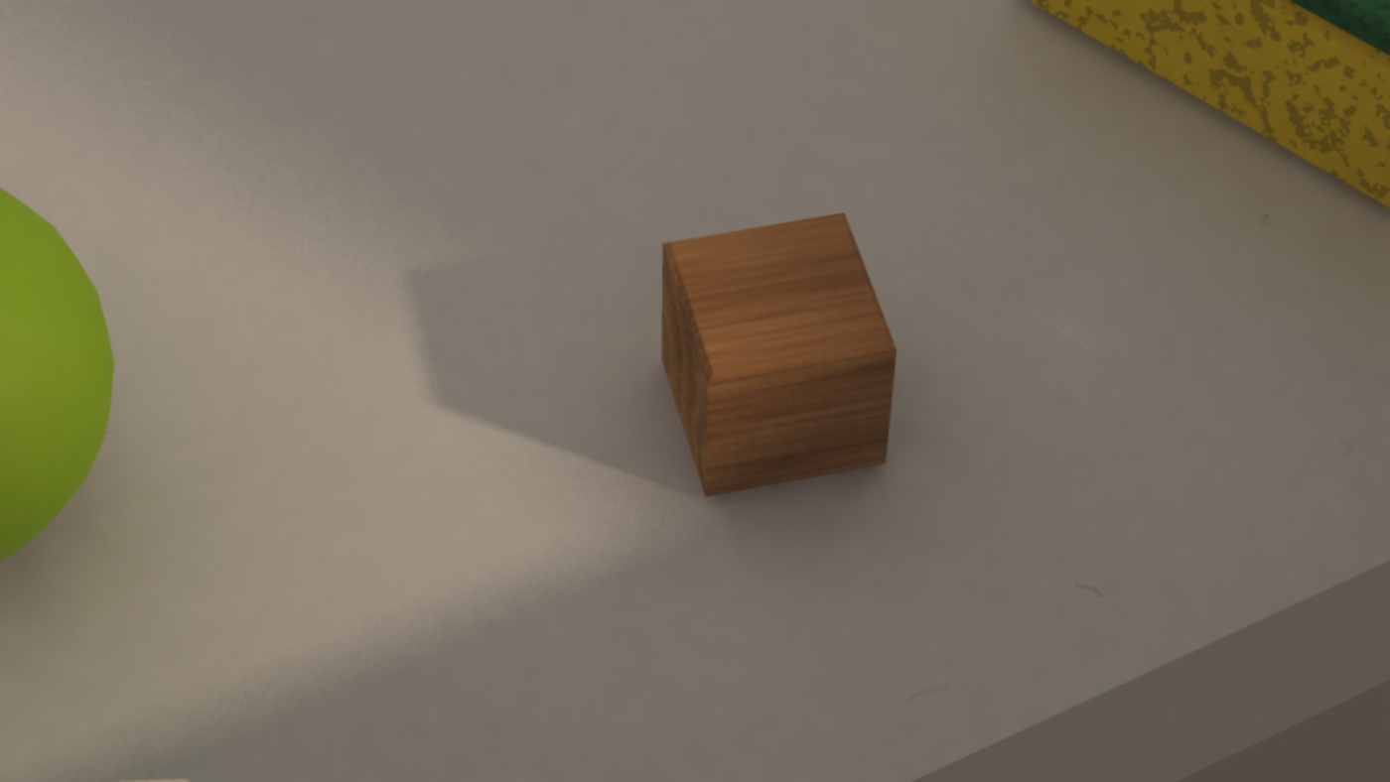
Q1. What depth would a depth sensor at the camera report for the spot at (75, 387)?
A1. about 43.2 cm

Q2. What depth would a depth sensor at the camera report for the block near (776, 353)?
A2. about 44.9 cm

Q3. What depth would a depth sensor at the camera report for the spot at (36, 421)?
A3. about 42.6 cm

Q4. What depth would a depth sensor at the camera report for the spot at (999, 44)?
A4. about 53.0 cm

